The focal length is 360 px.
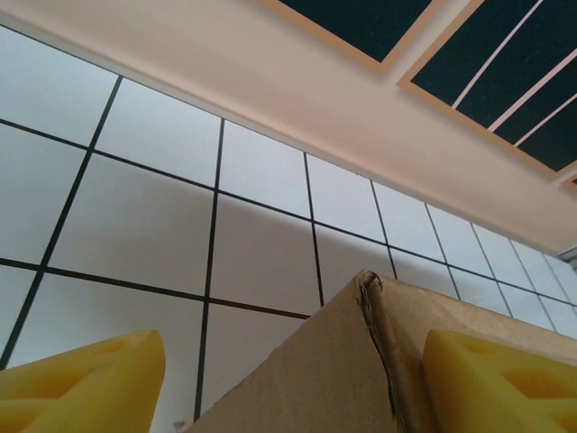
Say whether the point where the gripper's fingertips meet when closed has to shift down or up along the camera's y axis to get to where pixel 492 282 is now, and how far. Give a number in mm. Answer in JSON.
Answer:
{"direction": "down", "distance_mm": 51}

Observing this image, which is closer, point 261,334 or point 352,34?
point 261,334

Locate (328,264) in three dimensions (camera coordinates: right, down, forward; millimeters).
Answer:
(38, 42, 328)

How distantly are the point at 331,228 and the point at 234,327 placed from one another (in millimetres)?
152

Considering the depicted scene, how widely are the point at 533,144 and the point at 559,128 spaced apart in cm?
3.3

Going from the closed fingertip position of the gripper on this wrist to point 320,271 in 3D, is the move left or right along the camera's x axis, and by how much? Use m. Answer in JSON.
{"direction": "right", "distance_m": 0.029}

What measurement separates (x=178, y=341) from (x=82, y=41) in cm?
28.4

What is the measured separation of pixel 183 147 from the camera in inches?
12.38

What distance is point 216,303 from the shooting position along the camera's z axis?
249 mm

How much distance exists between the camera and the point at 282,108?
0.403 metres

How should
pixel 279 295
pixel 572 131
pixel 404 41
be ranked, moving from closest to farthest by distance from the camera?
pixel 279 295 < pixel 404 41 < pixel 572 131

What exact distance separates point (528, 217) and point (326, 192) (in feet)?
1.414

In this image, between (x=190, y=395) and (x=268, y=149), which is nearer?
(x=190, y=395)

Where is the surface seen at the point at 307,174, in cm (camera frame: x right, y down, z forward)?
(2.3, -4.8, 38.8)

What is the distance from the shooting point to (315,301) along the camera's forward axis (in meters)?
0.296

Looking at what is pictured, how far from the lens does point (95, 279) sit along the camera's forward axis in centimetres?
21.6

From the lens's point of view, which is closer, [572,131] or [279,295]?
[279,295]

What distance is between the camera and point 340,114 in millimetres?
416

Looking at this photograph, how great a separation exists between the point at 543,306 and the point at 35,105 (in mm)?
647

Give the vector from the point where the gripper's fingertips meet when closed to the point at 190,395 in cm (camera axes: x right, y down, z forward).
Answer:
(-5.8, 7.0, 11.4)

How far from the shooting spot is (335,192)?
396mm

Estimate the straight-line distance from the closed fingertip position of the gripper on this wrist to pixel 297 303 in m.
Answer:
0.194

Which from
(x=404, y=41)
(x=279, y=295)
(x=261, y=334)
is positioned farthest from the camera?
(x=404, y=41)

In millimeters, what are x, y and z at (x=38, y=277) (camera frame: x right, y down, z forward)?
(-141, 33, 200)

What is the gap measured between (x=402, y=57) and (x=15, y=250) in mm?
369

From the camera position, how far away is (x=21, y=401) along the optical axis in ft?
0.197

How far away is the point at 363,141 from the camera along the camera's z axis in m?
0.449
